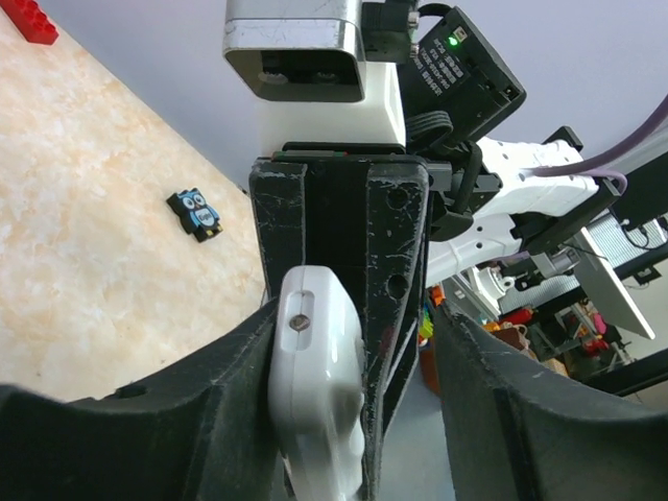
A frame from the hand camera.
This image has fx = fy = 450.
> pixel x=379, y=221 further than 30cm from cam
No
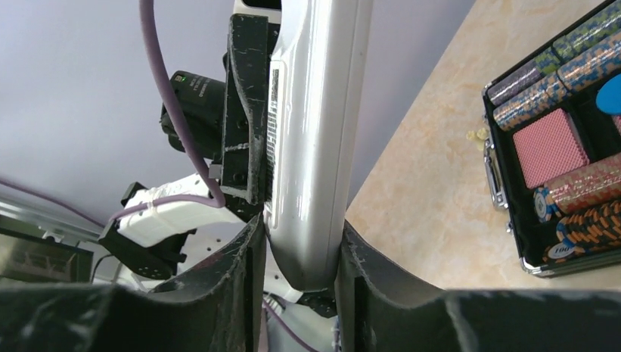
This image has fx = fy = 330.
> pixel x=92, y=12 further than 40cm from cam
Yes
